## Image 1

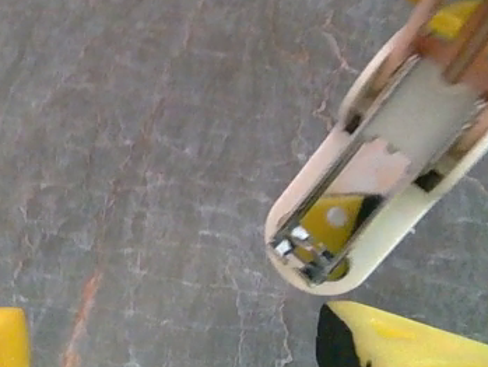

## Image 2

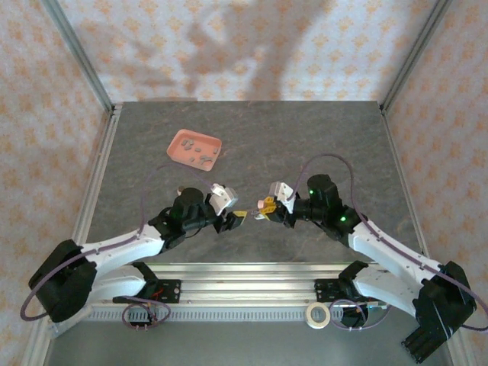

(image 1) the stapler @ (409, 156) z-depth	11.3 centimetres
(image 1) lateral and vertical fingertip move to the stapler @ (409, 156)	4.9 centimetres right; 1.7 centimetres up
